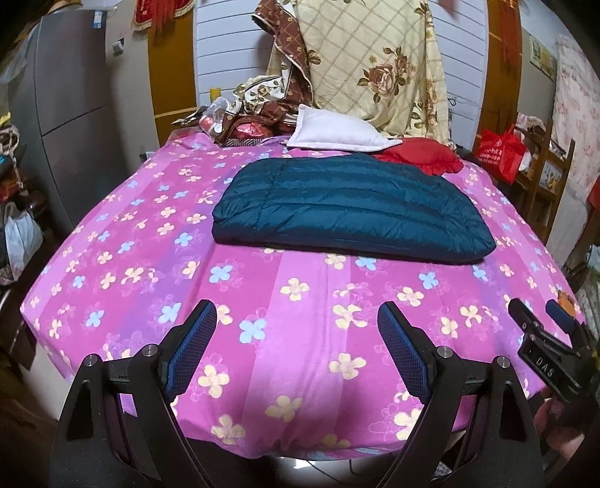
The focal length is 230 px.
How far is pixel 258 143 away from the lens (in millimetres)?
940

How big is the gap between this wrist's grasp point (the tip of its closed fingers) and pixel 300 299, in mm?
194

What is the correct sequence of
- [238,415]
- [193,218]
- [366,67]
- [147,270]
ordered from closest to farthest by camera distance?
[238,415] < [147,270] < [193,218] < [366,67]

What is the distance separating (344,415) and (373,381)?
0.054 m

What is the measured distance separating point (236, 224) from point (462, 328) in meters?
0.399

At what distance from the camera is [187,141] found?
856 millimetres

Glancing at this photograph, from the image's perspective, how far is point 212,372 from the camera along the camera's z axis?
0.231 m

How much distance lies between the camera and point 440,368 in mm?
62

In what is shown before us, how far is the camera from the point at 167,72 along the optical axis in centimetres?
93.7

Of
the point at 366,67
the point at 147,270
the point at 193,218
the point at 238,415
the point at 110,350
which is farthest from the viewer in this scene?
the point at 366,67

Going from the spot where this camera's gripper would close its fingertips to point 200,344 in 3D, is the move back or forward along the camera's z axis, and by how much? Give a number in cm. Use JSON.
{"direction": "back", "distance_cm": 4.2}

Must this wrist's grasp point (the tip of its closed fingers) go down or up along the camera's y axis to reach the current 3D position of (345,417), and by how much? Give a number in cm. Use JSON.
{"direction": "down", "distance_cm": 15.1}

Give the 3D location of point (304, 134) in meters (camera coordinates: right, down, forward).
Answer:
(0.029, -0.417, 0.799)

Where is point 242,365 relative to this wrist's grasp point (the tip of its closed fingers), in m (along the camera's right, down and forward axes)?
(-0.065, 0.108, 0.111)

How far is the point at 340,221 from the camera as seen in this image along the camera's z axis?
355 mm

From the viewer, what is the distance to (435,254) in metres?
0.359

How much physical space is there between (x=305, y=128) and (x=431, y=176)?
529mm

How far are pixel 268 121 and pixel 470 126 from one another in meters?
1.269

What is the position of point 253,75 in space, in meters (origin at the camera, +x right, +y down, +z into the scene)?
(-0.240, -0.942, 1.012)

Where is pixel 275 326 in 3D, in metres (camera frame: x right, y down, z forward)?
(-0.029, 0.105, 0.287)

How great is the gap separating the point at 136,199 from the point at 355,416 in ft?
2.321

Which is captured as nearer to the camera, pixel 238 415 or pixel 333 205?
pixel 238 415

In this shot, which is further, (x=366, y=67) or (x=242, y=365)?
(x=366, y=67)

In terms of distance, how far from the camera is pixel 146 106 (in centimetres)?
109.1

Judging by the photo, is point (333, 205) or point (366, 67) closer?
point (333, 205)

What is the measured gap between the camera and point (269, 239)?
0.379 meters

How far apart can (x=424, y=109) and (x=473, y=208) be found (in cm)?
81.4
